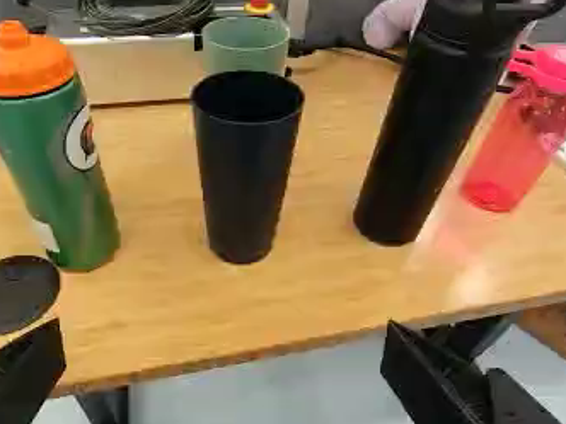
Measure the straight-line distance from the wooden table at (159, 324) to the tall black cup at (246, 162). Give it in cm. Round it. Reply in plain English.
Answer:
In the real scene, the wooden table at (159, 324) and the tall black cup at (246, 162) are separated by 17 centimeters, point to point.
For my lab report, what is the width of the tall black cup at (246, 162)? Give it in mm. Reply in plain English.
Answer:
The physical width of the tall black cup at (246, 162) comes out to 75 millimeters.
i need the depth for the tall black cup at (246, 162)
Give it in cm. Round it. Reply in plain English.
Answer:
Relative to the camera, the tall black cup at (246, 162) sits at a depth of 32 centimeters.
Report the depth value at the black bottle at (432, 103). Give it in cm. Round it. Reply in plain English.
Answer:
Seen from the camera, the black bottle at (432, 103) lies at a depth of 32 centimeters.
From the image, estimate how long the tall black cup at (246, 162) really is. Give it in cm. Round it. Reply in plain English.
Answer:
Tip to tip, the tall black cup at (246, 162) measures about 18 centimeters.
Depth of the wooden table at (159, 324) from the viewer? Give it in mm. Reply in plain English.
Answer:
The camera is separated from the wooden table at (159, 324) by 370 millimeters.
